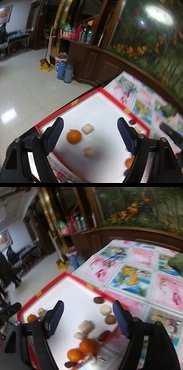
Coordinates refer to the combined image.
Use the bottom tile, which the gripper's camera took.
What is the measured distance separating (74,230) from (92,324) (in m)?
1.76

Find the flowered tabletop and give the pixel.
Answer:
(166, 288)

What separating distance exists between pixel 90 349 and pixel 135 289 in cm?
19.9

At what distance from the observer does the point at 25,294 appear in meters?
1.67

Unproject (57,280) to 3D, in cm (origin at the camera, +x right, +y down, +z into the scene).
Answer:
(-12.9, 0.6, 31.3)

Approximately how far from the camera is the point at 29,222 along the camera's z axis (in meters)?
2.97

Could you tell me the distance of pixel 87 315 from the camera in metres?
0.20

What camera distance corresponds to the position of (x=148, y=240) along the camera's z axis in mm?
860

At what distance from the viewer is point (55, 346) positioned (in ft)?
0.48

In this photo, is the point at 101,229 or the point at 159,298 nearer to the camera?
the point at 159,298

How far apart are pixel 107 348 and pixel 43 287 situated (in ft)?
6.32

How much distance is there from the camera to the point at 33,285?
1858mm

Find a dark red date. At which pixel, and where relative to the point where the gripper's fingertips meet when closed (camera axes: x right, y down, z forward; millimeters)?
[103,335], offset (31, 79, 22)

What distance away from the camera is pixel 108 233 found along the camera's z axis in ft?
3.89

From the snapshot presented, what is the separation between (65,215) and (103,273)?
2055 millimetres

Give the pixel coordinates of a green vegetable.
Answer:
(181, 263)

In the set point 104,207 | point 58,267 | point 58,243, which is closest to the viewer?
point 104,207

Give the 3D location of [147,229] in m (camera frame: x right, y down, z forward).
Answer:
(0.702, -0.602, 0.780)

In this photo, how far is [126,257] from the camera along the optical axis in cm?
36.9

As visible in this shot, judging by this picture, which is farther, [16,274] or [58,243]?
[16,274]
